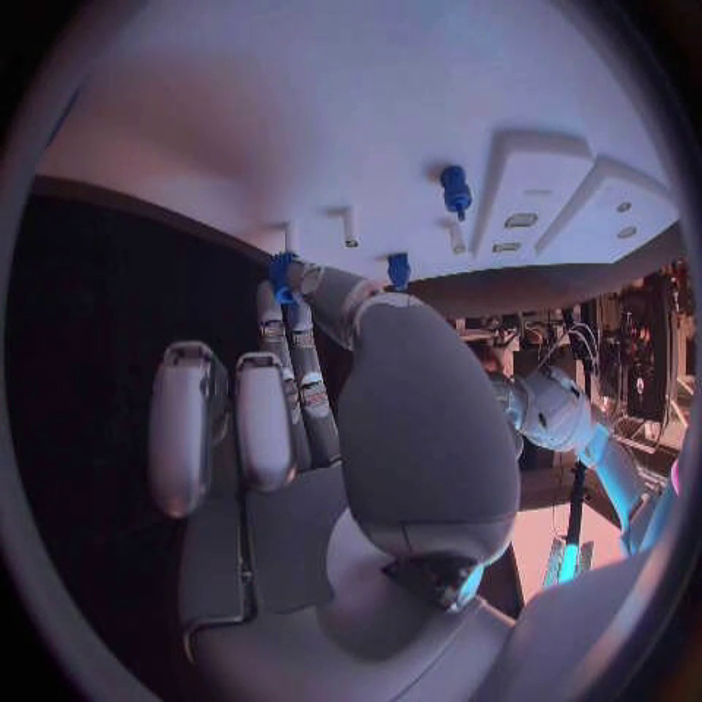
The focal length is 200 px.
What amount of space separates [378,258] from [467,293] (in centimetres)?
19.7

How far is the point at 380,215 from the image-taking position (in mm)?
115

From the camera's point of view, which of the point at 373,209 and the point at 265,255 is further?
the point at 265,255

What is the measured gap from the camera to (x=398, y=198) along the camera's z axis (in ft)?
0.325

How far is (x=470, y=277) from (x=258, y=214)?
0.790 ft

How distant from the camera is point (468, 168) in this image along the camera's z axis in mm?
71

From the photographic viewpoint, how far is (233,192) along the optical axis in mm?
81

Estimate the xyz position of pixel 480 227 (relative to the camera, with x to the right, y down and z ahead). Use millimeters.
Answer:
(96, -71, 111)

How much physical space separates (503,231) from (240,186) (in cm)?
16.8

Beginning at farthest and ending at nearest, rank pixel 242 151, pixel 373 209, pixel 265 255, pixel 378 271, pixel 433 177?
1. pixel 378 271
2. pixel 265 255
3. pixel 373 209
4. pixel 433 177
5. pixel 242 151

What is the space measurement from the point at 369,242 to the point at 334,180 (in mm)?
66

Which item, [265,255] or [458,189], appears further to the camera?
[265,255]

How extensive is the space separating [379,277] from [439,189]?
0.129m

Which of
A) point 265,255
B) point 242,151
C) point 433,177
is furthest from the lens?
point 265,255

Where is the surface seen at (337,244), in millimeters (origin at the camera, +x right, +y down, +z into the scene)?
(-7, -67, 147)

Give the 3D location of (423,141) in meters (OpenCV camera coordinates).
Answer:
(0.033, -0.072, 0.062)

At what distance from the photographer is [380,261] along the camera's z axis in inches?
7.05

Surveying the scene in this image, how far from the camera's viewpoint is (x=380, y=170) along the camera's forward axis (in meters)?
0.080

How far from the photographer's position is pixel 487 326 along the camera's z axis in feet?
4.380

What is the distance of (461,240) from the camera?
0.379ft

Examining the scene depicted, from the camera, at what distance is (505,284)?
229 millimetres

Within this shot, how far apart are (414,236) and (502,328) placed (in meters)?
1.562

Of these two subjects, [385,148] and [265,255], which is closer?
[385,148]
